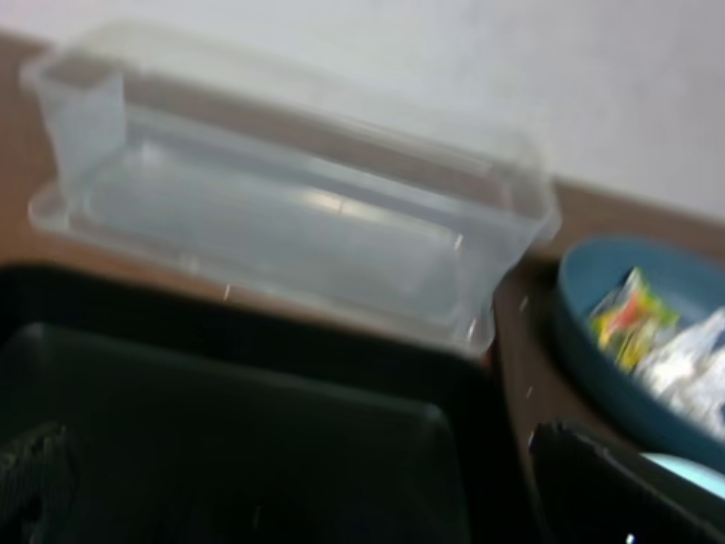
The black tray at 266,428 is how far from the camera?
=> 251 mm
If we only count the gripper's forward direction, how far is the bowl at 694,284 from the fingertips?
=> 271 mm
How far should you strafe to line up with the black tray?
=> left by 18 mm
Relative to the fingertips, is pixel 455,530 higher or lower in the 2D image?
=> lower
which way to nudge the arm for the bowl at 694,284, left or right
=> right
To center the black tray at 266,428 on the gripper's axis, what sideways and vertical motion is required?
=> left by 18 mm, down by 110 mm
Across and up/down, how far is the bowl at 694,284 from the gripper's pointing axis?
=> right by 310 mm, down by 105 mm
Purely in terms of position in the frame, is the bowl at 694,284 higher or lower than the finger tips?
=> higher
